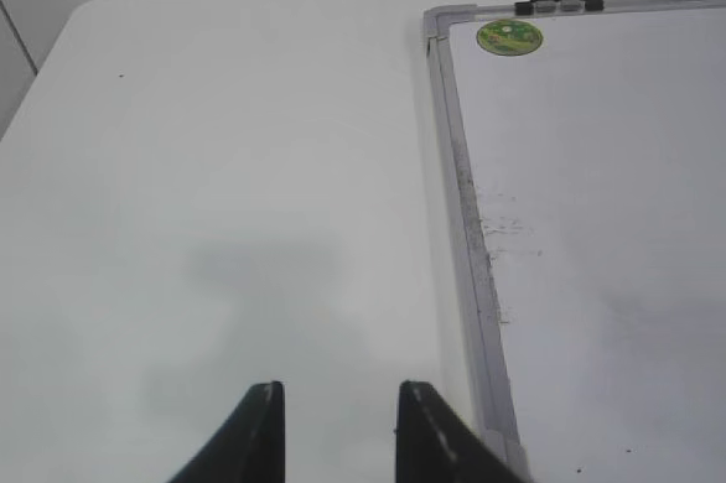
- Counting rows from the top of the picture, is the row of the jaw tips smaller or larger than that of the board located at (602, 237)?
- The row number is larger for the jaw tips.
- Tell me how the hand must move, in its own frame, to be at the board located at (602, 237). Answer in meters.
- Move the gripper 0.170 meters to the right, 0.048 meters down and 0.275 meters forward.
